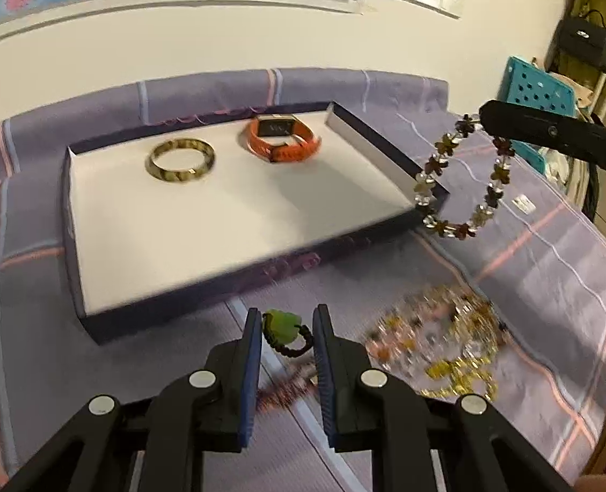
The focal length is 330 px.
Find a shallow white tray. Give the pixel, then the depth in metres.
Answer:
[198, 241], 0.226 metres

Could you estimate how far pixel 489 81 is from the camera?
70.6cm

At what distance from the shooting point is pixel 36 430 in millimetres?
111

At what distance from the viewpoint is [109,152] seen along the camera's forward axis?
0.259m

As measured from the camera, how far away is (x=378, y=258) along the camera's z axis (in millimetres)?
249

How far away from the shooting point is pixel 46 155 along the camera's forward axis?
27.0 cm

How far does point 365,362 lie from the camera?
91 millimetres

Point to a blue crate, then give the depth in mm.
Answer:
[539,91], 657 mm

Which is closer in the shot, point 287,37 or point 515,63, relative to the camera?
point 287,37

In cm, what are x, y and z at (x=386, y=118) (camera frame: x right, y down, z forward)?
(12.2, -18.1, 43.7)

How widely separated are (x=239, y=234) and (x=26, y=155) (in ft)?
0.886

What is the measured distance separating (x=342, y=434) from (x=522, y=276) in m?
0.283

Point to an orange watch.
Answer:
(282,139)

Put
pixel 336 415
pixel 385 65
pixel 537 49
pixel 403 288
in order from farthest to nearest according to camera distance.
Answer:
pixel 537 49 > pixel 385 65 > pixel 403 288 > pixel 336 415

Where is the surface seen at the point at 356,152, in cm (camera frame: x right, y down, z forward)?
(6.0, -10.4, 35.5)

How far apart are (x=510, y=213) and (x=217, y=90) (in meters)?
0.383

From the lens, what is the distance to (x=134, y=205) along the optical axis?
0.236 m

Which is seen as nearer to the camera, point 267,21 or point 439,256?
point 439,256

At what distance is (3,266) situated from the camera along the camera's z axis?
16.7 cm

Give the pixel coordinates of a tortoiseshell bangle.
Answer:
(180, 159)

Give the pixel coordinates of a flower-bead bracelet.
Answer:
(461, 182)

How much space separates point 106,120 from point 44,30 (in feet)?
0.439

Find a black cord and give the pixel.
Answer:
(284, 331)
